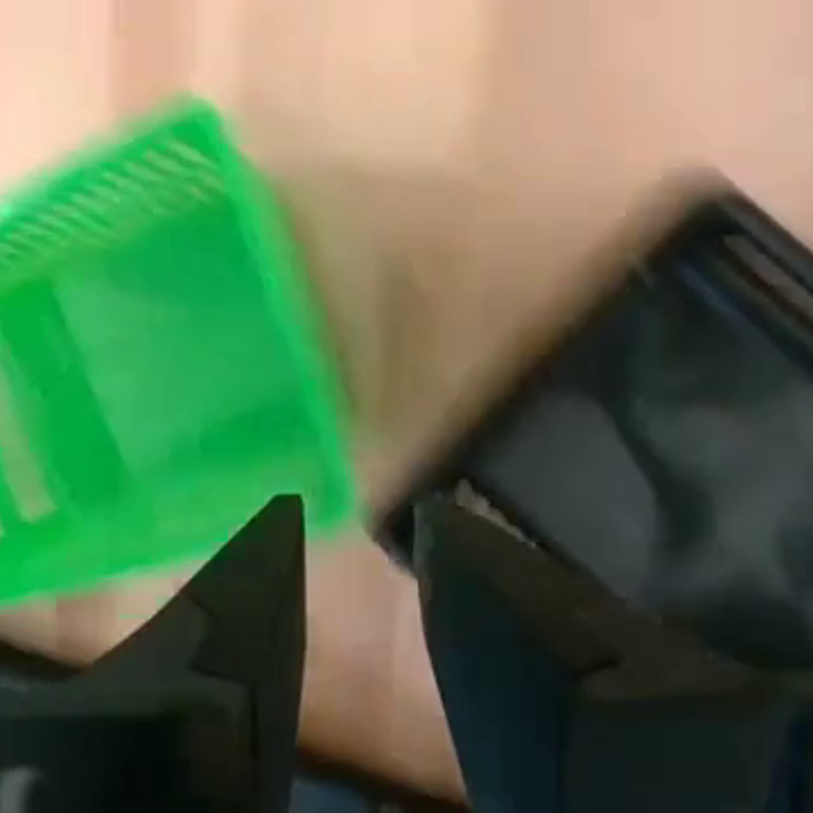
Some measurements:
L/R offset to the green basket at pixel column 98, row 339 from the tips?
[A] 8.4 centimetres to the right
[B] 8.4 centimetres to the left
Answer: B
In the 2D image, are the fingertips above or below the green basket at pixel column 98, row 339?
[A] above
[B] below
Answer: B
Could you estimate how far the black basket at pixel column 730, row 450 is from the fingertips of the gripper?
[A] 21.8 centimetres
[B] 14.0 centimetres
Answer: B
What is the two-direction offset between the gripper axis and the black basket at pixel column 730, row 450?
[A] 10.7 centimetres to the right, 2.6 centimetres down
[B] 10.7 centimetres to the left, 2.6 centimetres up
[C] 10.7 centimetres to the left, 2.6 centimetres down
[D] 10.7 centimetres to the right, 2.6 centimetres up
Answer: A
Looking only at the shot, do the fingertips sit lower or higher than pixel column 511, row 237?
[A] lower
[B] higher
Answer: A
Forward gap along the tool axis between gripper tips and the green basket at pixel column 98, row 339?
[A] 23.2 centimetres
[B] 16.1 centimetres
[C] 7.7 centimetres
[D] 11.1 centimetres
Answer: B
